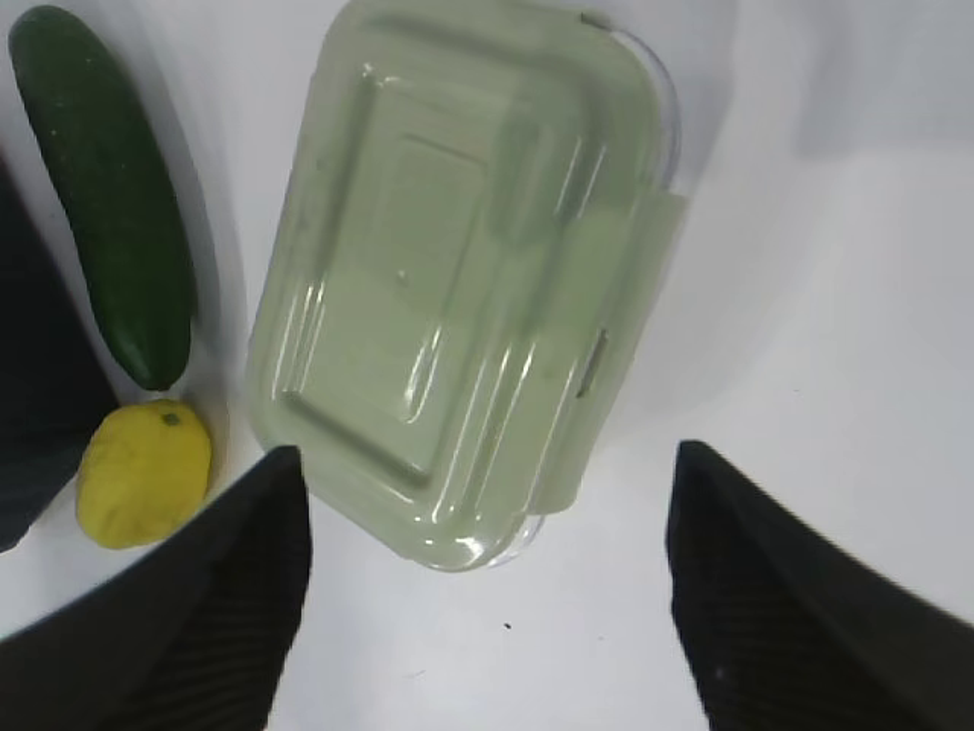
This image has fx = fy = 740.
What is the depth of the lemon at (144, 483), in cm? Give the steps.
True size ≈ 5.7 cm
Endpoints: (144, 404), (144, 544)
Apparent size = 544 − 404 = 140 px
Depth = focal length × true size / apparent size = 740 × 5.7 / 140 = 30.1 cm
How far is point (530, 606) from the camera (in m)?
0.246
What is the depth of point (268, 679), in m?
0.103
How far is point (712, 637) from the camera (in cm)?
10.1
